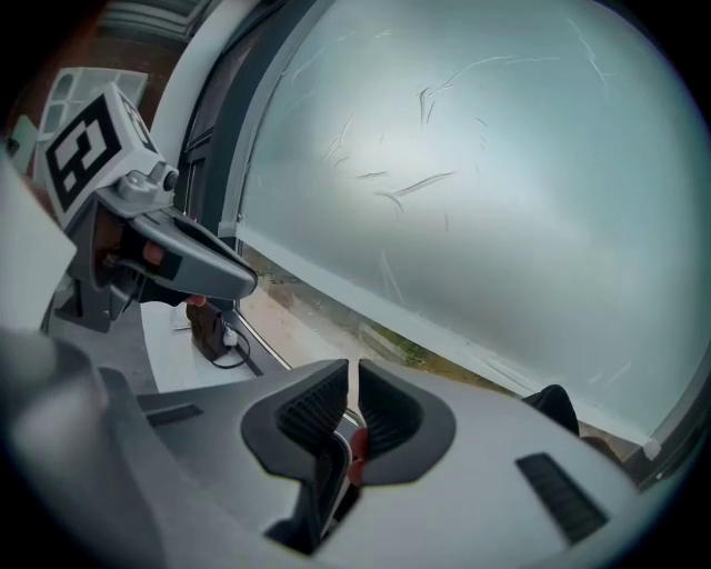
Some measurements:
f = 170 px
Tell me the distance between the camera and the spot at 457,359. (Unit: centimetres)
Approximately 22.8 cm.
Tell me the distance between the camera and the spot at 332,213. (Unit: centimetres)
Approximately 28.7 cm.
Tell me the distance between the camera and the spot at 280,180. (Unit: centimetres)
Approximately 34.1 cm.
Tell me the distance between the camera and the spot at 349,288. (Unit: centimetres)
Approximately 30.2 cm.
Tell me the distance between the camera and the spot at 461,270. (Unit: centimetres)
Approximately 20.4 cm.
